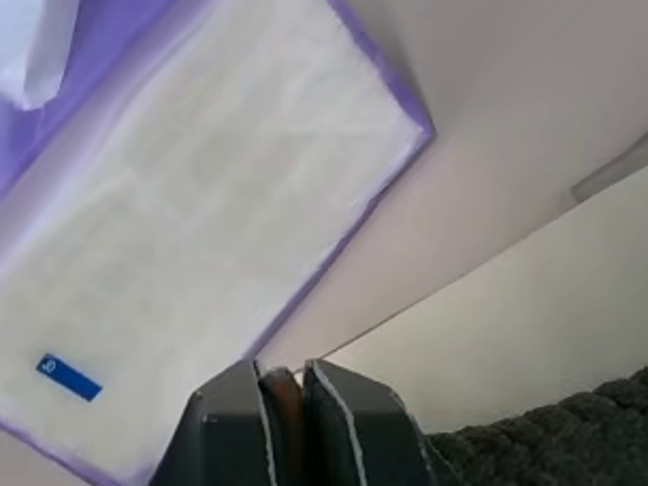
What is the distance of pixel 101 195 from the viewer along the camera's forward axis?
132 millimetres

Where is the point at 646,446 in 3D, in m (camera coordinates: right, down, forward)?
(0.040, 0.026, 0.109)

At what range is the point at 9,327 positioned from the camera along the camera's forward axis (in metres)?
0.130

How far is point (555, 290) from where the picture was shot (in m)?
0.132

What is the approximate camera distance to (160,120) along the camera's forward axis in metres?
0.133

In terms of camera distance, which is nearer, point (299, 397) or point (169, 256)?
point (299, 397)

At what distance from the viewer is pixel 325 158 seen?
151 millimetres

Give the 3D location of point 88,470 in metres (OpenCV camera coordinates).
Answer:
(-0.043, 0.042, 0.149)

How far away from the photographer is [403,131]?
0.517 feet

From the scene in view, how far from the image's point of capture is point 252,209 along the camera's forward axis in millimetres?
147

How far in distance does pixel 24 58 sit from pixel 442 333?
0.081m

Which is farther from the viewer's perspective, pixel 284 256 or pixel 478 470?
pixel 284 256

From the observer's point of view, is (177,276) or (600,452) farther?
(177,276)

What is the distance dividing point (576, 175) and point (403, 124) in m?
0.032

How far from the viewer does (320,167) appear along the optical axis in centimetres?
15.1

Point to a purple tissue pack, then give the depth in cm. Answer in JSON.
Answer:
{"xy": [135, 171], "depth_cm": 13.3}

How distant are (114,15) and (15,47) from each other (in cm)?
1.9

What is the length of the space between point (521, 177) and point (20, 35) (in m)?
0.088
